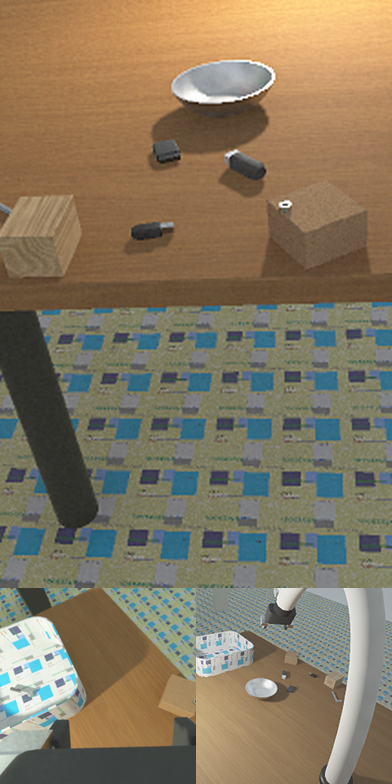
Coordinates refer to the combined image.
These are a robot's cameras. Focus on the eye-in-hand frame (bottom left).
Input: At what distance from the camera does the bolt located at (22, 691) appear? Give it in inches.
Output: 14.7 in.
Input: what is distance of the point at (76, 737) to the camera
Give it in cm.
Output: 33.5 cm.
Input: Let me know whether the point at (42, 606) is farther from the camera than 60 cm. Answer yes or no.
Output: Yes.
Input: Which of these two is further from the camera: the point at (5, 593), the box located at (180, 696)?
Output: The point at (5, 593).
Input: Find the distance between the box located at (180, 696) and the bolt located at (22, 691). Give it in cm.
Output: 32.0 cm.
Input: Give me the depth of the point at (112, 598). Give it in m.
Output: 1.778 m.
